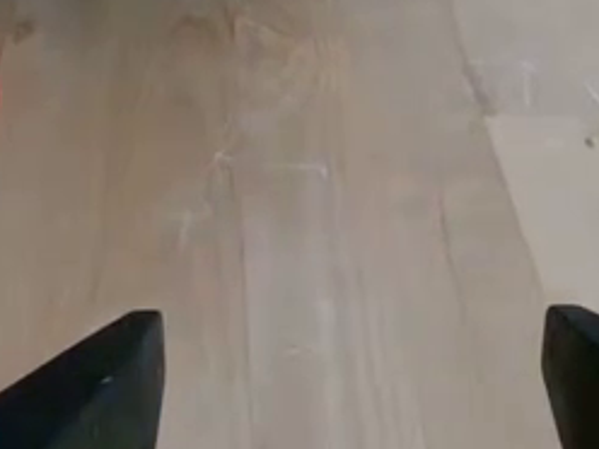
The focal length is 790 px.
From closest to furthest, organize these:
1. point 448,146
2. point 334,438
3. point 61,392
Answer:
1. point 61,392
2. point 334,438
3. point 448,146

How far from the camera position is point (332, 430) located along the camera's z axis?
8.41 inches

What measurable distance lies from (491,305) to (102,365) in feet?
0.583

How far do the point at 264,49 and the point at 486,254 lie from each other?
0.127m

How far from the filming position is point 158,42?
318 mm

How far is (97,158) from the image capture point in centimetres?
27.3

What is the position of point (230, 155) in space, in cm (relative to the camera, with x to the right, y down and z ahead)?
(-2.5, -2.4, 27.8)

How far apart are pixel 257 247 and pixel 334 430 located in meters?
0.066

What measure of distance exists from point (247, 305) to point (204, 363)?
0.023 meters

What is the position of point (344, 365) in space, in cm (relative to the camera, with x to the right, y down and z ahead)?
(1.3, 4.0, 22.6)

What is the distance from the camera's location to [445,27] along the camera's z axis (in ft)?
1.102

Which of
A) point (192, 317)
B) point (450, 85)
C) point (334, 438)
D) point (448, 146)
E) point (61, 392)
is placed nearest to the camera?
point (61, 392)

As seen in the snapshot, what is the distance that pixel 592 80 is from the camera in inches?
12.54

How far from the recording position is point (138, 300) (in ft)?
0.776

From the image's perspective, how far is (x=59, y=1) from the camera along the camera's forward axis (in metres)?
0.332

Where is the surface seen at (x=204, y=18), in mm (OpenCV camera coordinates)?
(-41, -87, 330)

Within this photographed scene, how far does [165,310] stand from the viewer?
0.235 m

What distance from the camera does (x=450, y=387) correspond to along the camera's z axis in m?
0.224

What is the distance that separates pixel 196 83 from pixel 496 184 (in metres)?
0.119

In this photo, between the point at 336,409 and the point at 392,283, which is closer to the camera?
the point at 336,409

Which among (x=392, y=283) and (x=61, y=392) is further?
(x=392, y=283)

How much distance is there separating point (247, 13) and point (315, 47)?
0.117 feet

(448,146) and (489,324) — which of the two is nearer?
(489,324)
